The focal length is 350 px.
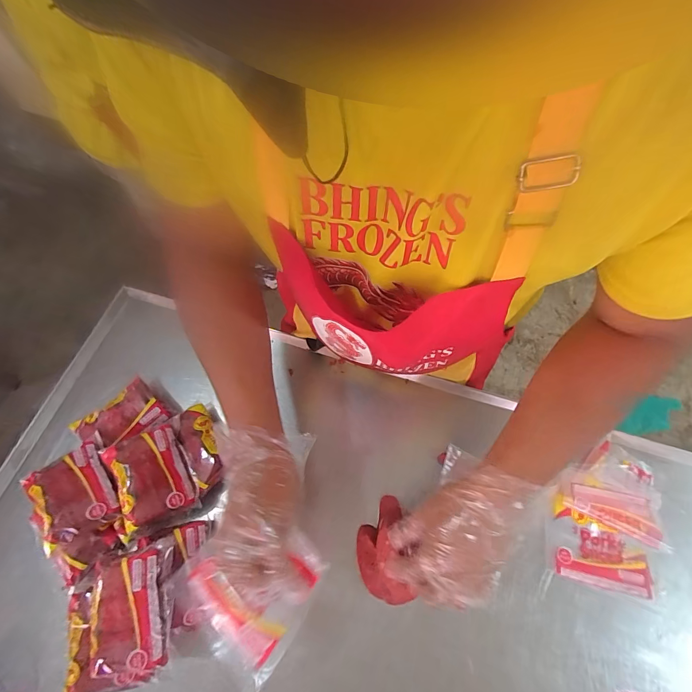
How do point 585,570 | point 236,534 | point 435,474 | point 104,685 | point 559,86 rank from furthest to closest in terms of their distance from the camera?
point 435,474 → point 585,570 → point 104,685 → point 236,534 → point 559,86

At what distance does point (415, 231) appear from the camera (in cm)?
26.0

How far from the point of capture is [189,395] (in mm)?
633

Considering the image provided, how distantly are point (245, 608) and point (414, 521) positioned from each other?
0.719 ft

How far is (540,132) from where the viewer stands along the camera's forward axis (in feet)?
0.63

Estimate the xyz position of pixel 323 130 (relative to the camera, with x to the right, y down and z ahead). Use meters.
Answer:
(-0.014, -0.134, 0.217)

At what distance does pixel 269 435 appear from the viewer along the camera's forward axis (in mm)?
434

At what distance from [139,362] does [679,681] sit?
0.93 meters

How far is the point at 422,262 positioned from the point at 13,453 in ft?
2.34

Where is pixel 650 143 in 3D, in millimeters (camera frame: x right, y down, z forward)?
(162, -108, 187)

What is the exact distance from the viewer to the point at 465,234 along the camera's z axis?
253mm

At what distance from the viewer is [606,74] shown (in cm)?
17.0

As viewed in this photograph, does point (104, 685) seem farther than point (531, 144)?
Yes

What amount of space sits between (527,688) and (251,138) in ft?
2.29

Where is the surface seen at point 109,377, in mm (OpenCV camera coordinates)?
(-428, 57, 635)

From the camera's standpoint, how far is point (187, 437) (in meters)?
0.55

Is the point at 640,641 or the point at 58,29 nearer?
the point at 640,641

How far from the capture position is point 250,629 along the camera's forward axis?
0.39m

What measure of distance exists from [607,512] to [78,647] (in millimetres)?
743

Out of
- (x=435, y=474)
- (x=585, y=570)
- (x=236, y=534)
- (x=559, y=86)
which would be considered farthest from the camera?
(x=435, y=474)

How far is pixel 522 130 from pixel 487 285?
113mm

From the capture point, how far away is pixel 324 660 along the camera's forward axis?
0.49 metres

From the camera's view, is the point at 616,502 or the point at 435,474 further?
the point at 435,474
